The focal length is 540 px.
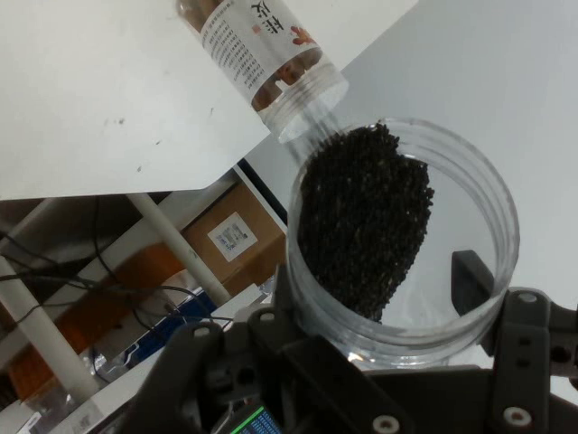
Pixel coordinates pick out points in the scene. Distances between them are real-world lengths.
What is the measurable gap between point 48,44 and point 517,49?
69.1 centimetres

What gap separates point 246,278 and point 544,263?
0.747 m

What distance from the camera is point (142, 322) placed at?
4.362 feet

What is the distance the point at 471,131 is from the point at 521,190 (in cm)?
12.5

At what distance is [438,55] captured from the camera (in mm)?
880

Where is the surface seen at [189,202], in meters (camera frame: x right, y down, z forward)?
(-0.237, -0.032, 1.287)

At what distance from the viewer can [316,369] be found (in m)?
0.108

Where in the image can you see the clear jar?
(402, 240)

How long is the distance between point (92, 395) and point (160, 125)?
0.425 m

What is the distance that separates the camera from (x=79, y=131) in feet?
1.451

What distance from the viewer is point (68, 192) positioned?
1.732 feet

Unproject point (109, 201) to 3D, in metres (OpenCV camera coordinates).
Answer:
(-0.469, -0.040, 1.428)

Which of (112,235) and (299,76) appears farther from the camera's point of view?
(112,235)

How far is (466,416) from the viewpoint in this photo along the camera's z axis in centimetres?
10.3

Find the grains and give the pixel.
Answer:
(361,217)

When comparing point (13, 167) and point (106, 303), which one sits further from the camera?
point (106, 303)

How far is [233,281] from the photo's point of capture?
144.2 cm

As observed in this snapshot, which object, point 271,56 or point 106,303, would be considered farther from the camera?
point 106,303

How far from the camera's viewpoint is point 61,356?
78.5cm

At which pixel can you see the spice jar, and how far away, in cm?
(261,53), 35.7 cm
